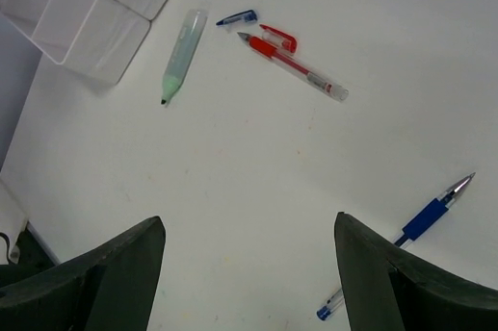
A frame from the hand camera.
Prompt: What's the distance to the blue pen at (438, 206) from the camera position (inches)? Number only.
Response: 9.0

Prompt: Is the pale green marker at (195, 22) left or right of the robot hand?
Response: left

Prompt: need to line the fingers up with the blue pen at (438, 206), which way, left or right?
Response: right

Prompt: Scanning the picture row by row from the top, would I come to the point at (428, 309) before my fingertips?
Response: no

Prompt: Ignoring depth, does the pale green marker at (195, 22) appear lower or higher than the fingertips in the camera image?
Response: higher

